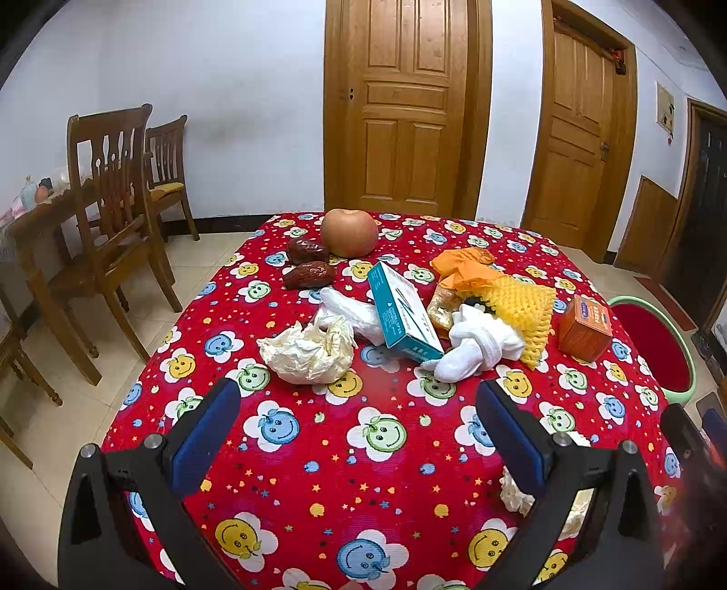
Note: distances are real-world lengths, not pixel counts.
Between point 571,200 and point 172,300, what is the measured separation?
2.747 meters

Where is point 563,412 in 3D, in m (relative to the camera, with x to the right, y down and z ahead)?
(0.168, 0.093, 0.173)

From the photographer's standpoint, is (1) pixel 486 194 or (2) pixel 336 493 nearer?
(2) pixel 336 493

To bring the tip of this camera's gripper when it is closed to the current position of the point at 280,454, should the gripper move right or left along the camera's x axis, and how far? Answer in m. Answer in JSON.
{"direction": "left", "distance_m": 0.051}

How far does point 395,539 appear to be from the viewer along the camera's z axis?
0.367 ft

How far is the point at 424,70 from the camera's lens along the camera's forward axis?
1297 mm

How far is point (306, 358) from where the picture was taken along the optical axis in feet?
0.565

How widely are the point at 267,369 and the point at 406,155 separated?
182.2 cm

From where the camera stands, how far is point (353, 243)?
1.132 feet

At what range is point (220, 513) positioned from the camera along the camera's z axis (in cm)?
11.6

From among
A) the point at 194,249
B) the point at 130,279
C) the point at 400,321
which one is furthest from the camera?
the point at 194,249

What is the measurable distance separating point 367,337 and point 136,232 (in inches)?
44.62

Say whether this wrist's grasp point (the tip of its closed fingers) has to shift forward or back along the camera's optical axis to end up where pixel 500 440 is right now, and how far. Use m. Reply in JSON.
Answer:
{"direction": "back", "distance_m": 0.049}

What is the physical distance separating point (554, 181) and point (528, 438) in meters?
2.293

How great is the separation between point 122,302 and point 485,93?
7.617ft

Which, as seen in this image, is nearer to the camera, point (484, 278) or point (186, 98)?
point (484, 278)

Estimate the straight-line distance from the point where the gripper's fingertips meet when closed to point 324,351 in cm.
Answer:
5.6

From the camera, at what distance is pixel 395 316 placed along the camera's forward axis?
0.667ft

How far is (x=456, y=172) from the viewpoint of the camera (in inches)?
66.27

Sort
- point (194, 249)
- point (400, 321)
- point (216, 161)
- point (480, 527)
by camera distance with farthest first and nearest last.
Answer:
1. point (194, 249)
2. point (216, 161)
3. point (400, 321)
4. point (480, 527)

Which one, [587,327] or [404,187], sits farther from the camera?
[404,187]

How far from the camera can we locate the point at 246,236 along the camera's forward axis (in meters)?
1.776

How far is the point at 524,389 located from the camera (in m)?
0.196

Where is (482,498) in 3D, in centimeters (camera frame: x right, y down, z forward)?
(7.5, 12.1, 12.8)

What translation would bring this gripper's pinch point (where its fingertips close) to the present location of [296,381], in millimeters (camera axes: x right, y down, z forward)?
(-44, 21, 54)

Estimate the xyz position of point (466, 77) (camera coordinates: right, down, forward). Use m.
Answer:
(0.683, -1.439, 1.274)

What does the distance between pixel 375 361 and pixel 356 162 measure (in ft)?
5.938
